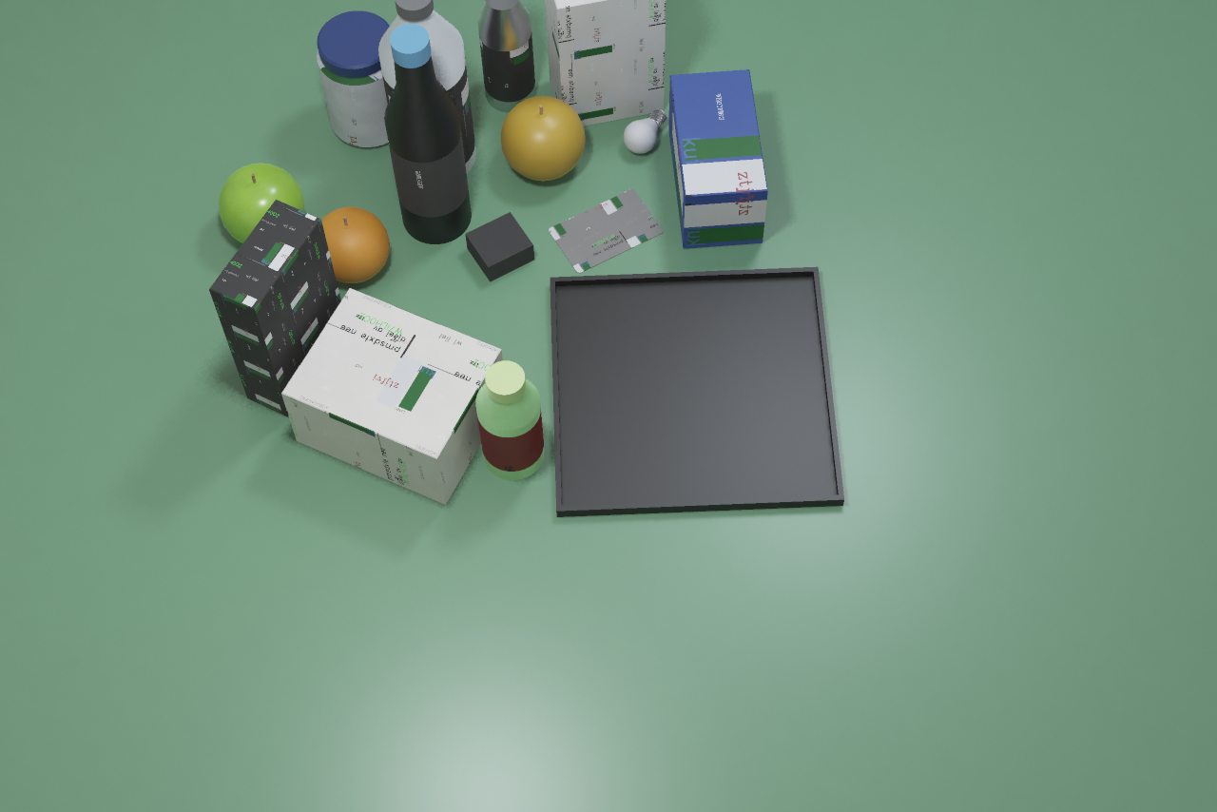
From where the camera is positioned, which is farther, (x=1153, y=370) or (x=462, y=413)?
(x=1153, y=370)

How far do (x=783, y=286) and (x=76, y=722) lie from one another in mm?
668

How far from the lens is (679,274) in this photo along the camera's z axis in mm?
1593

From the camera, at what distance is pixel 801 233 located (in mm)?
1626

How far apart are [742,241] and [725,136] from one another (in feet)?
0.302

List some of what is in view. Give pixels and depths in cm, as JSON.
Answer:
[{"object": "bottle", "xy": [510, 422], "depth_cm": 143.4}, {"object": "box", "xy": [276, 300], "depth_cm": 142.6}]

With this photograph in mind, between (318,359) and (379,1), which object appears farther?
(379,1)

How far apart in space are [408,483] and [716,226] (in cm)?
34.2

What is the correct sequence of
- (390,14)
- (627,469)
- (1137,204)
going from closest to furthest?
(627,469)
(1137,204)
(390,14)

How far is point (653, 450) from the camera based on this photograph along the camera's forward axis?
4.981 ft

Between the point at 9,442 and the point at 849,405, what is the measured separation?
684mm

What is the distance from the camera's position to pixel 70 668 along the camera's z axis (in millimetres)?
1433

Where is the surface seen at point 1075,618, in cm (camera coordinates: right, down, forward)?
(35.8, 16.3, 144.4)

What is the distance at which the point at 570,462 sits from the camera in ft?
4.965

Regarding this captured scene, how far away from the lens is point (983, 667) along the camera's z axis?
1.425 metres

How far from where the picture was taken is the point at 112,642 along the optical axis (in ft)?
4.737

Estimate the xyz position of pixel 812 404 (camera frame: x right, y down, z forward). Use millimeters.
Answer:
(166, -1, 1537)

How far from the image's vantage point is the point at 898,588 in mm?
1458
